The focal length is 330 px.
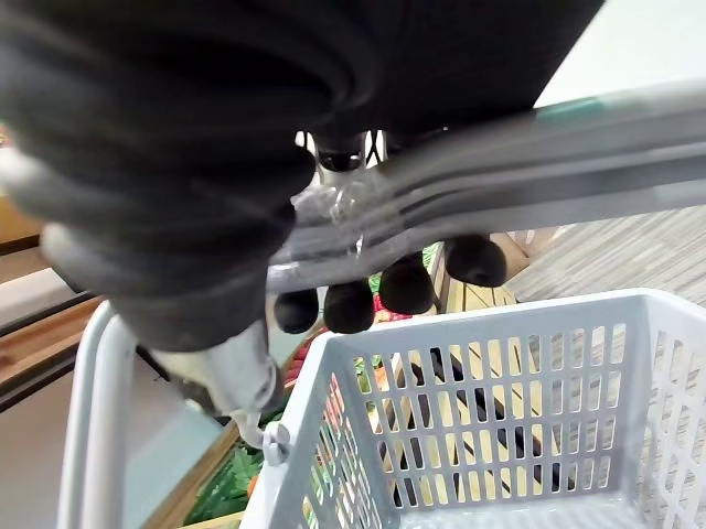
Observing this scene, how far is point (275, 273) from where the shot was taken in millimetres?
100

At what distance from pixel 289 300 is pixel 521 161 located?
0.079 meters

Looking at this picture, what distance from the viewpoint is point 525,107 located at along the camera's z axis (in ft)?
0.234

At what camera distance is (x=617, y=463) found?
27.4 cm

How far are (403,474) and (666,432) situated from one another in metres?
0.207

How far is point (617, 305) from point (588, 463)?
14.1 cm

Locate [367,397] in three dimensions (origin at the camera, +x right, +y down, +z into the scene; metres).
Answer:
(0.021, 0.108, 0.299)

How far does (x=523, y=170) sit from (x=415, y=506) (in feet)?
1.122

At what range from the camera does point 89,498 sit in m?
0.078

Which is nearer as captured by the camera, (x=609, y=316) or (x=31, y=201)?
(x=31, y=201)

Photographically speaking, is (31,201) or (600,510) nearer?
(31,201)

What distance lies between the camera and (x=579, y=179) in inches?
3.04

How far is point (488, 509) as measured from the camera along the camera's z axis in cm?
30.3

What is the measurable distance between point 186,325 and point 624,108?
0.319 feet

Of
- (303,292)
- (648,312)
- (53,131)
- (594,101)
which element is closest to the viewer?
(53,131)

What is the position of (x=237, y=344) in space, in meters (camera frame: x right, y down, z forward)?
(-0.023, 0.015, 0.072)

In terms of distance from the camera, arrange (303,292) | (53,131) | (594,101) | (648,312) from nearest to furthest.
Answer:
1. (53,131)
2. (594,101)
3. (303,292)
4. (648,312)

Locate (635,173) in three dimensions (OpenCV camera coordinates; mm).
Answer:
(67, -24, 75)

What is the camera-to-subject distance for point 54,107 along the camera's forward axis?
40 millimetres

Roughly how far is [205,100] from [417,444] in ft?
1.111

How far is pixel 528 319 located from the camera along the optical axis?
25.9cm

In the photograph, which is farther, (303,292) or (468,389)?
(468,389)

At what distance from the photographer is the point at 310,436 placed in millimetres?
204
